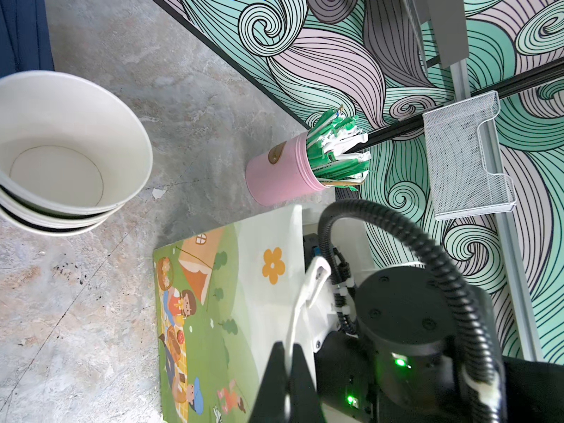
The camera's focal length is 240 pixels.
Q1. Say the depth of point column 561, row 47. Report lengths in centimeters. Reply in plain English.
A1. Point column 561, row 47 is at a depth of 52.5 centimeters.

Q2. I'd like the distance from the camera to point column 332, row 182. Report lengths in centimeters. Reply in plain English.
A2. Looking through the camera, point column 332, row 182 is about 43.1 centimeters away.

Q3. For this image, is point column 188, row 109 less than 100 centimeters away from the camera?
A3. yes

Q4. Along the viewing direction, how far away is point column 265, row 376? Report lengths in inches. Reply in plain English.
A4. The depth of point column 265, row 376 is 2.9 inches.

